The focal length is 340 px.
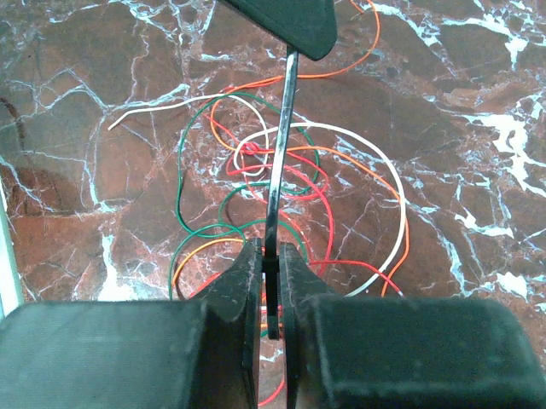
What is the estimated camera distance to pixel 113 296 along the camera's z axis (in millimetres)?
248

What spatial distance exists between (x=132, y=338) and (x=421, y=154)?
284 millimetres

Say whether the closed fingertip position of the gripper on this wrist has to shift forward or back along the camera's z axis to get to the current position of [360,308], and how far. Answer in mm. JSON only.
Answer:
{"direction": "back", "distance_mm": 116}

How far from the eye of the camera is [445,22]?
32.9 cm

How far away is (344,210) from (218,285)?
0.602 feet

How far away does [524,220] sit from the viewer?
24.9 cm

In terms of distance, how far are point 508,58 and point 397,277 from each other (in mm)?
237

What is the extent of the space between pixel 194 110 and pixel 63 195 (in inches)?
5.32

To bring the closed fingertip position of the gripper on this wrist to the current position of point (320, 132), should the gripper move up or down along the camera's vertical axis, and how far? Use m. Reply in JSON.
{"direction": "up", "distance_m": 0.082}

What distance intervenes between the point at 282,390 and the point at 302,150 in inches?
9.09

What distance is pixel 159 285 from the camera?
0.816 ft

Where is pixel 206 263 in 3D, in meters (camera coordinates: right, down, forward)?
(-0.052, 0.043, 0.252)

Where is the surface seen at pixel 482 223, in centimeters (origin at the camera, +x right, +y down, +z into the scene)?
(15.6, 1.3, 25.0)

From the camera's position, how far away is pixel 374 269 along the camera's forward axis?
242mm

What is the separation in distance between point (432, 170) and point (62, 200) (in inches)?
12.12

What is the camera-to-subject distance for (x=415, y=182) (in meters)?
0.266

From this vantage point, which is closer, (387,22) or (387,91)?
(387,91)

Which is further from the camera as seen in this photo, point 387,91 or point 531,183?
point 387,91

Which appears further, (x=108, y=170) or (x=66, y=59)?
(x=66, y=59)

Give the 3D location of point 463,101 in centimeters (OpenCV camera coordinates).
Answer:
(16.6, -9.3, 29.2)

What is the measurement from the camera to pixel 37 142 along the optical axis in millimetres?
306

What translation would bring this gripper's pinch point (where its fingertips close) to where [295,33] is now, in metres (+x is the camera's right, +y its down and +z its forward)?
(0.013, -0.079, -0.032)

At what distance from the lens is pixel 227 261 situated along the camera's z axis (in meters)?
0.252

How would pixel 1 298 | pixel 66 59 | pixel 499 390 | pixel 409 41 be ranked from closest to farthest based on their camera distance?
1. pixel 499 390
2. pixel 1 298
3. pixel 409 41
4. pixel 66 59

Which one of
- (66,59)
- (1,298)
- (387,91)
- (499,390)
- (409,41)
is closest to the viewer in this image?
(499,390)

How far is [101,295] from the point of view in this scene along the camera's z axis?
0.249 m

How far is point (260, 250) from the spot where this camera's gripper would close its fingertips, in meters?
0.022
